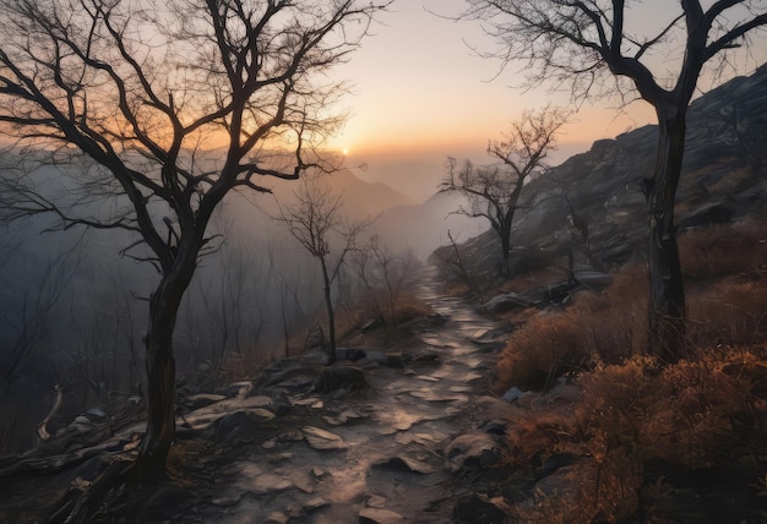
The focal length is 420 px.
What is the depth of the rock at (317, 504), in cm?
479.7
